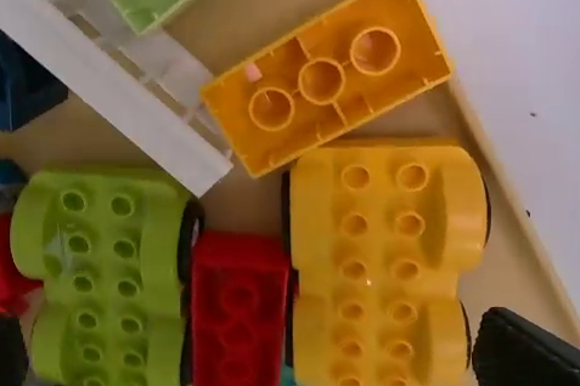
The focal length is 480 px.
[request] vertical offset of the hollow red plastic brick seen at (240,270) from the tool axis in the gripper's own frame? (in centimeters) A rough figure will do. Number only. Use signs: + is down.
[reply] 3
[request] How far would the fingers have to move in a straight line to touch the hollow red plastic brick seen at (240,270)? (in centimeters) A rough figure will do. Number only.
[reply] 6
